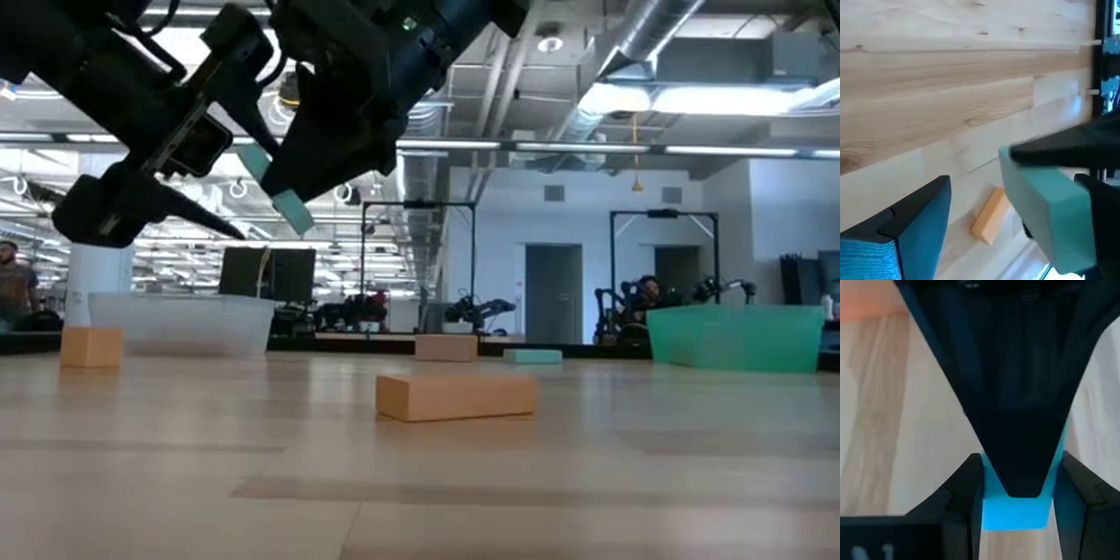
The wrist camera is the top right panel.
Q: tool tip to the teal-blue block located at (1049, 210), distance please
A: The fingertips are 3.0 cm from the teal-blue block located at (1049, 210).
